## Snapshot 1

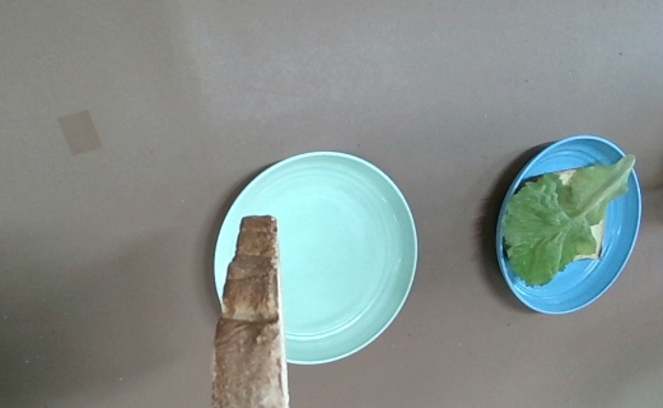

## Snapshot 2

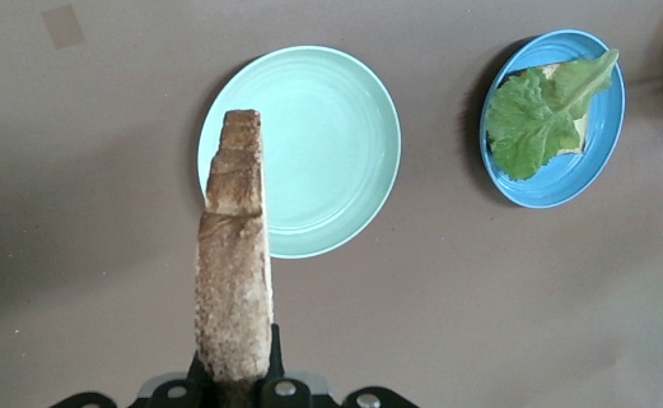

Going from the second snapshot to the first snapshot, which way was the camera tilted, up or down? up
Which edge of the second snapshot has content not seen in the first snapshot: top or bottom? bottom
